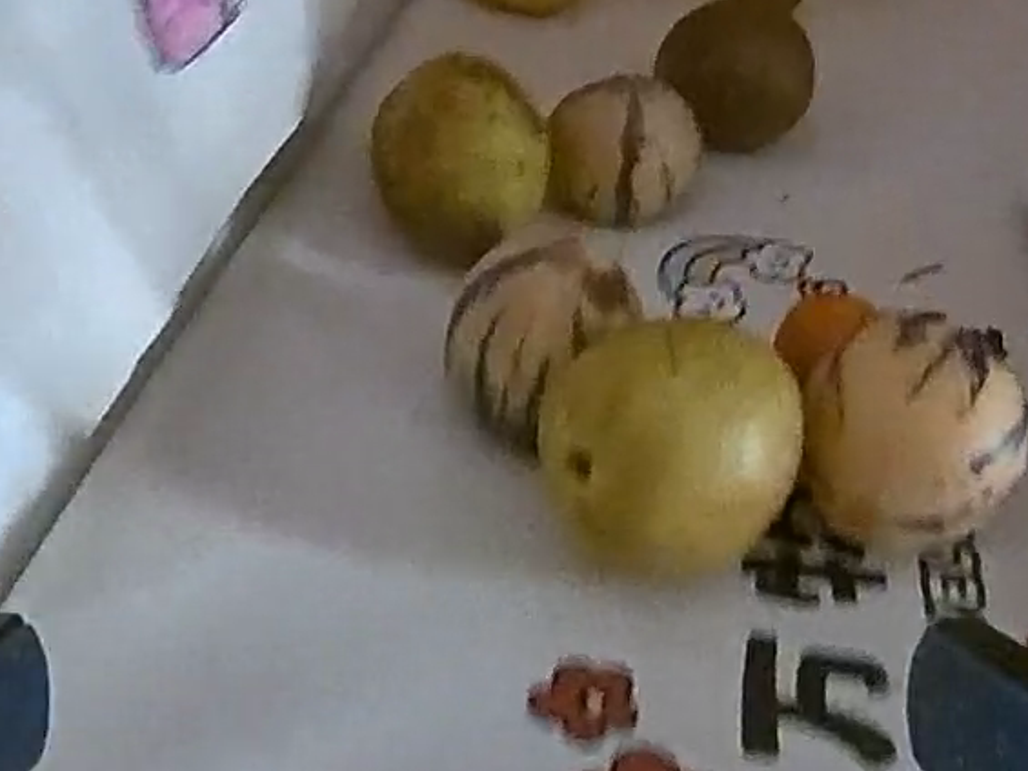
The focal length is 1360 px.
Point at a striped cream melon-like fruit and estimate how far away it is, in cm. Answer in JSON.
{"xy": [541, 299], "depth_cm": 30.6}
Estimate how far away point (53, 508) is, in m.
0.29
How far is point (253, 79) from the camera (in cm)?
35.4
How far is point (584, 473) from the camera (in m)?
0.27
